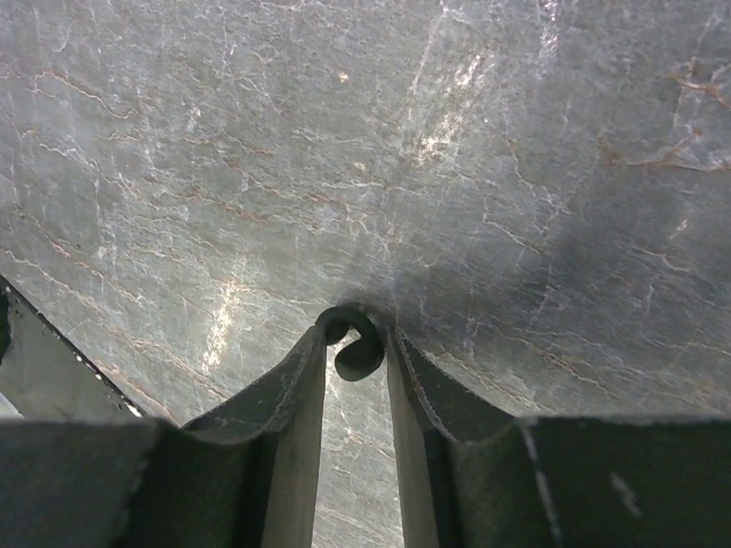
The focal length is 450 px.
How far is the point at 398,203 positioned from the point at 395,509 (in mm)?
125

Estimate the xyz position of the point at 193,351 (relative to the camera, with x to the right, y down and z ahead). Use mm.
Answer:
(-81, 36, 213)

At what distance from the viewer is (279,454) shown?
2.47 inches

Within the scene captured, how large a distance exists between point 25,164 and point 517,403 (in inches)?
10.53

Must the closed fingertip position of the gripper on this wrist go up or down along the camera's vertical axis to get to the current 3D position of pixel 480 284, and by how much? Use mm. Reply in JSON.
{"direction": "up", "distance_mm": 18}

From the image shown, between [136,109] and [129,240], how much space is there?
62mm

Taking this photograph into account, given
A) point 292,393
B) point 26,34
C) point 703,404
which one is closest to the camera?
point 292,393

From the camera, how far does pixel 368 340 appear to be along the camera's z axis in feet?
0.50

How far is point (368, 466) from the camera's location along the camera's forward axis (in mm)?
179

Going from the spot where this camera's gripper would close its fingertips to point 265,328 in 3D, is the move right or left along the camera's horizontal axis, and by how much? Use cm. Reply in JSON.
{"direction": "left", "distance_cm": 3.8}

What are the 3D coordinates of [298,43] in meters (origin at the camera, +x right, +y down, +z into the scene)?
(-0.020, -0.071, 0.136)

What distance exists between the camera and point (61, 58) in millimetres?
194

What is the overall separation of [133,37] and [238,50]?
5.3cm

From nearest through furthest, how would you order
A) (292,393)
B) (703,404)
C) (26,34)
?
(292,393), (703,404), (26,34)

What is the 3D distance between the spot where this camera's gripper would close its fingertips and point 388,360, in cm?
1.7

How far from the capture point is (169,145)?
0.18m

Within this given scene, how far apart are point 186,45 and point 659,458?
0.18 m

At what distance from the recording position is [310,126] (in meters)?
0.14

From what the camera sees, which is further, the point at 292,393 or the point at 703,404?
the point at 703,404

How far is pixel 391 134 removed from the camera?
0.13 m

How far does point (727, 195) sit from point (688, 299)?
0.083 feet

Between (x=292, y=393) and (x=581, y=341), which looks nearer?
(x=292, y=393)

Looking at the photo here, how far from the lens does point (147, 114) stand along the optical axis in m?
0.18

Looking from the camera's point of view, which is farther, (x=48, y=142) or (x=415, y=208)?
(x=48, y=142)

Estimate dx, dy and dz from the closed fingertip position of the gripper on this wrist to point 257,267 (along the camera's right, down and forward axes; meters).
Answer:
(-0.039, -0.024, 0.025)

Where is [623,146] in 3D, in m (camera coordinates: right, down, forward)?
(0.061, -0.030, 0.104)

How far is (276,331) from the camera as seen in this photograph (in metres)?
0.18
